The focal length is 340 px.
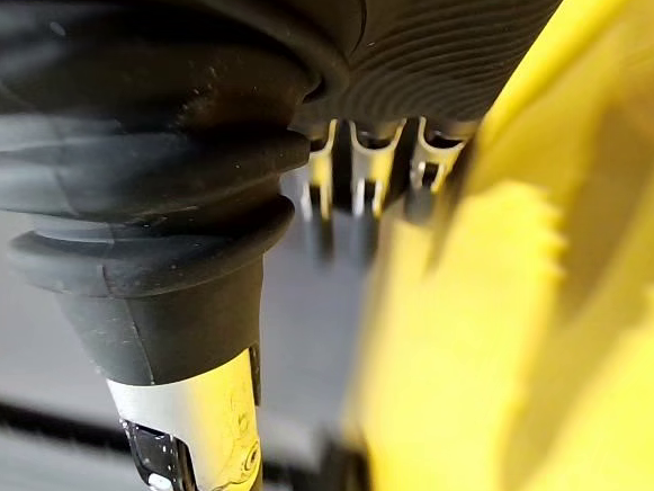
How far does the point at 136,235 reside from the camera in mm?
60

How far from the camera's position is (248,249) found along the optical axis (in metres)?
0.067

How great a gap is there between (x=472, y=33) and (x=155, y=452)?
116 mm

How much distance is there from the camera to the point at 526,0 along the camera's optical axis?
0.062m

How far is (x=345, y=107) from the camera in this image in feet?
0.279

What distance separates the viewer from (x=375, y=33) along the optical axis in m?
0.063

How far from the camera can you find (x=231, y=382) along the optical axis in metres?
0.083

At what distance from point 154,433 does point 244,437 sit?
2.4 centimetres

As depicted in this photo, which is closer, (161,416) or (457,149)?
(161,416)

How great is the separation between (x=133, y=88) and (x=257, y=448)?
0.322 ft

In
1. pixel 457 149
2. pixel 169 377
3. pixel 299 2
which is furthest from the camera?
pixel 457 149

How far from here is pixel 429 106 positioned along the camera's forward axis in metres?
0.088

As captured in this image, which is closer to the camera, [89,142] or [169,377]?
[89,142]

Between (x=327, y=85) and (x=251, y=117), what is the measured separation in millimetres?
20

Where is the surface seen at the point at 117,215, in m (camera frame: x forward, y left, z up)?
(0.054, 0.033, 0.005)

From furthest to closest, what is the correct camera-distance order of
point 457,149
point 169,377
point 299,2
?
point 457,149 > point 169,377 > point 299,2

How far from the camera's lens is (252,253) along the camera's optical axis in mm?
69

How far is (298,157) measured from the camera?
72mm

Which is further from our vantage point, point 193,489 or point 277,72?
point 193,489

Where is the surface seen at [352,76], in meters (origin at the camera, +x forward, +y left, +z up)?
(0.074, -0.005, 0.036)

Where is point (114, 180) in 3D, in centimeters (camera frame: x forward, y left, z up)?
(5.0, 3.1, 0.9)

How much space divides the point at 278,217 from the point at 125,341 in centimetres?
4.0
